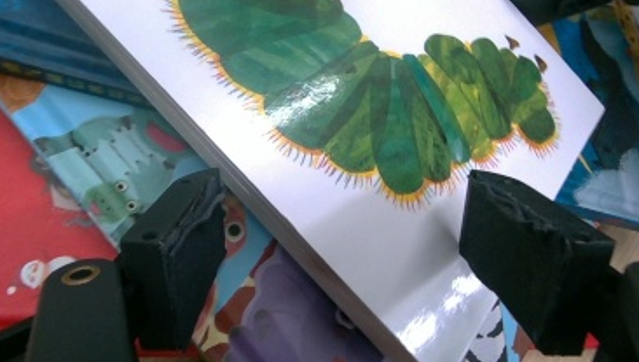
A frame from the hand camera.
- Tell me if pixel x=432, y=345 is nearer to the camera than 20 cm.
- Yes
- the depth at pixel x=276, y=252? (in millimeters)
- 109 mm
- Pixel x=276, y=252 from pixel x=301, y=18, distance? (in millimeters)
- 63 mm
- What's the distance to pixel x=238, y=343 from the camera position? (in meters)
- 0.098 m
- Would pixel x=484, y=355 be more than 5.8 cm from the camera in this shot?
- Yes
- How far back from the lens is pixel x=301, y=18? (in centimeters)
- 9.4 cm
